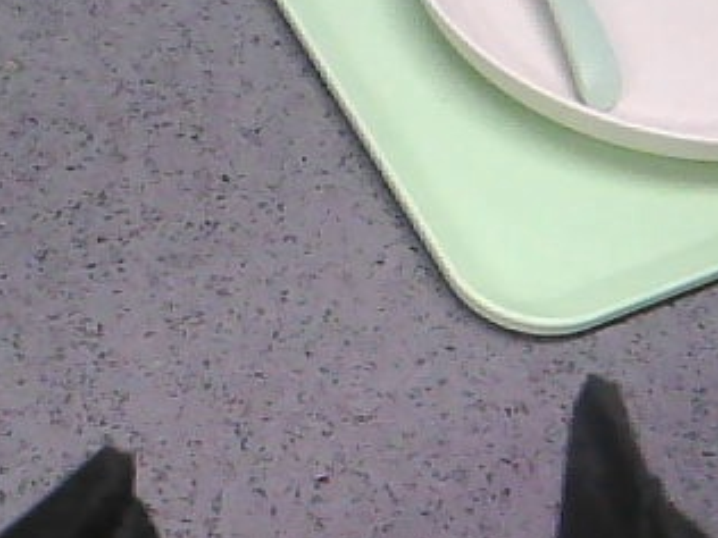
line length the tray at column 560, row 232 to the plate at column 673, row 71 (centimetres)	9
point column 373, row 230 to point column 57, row 130 dist (centimetres)	12
point column 235, row 337 camera range (centimetres)	35
d(point column 339, row 223, point column 207, row 269) (centimetres)	5
the plate at column 673, row 71 depth (centimetres)	43
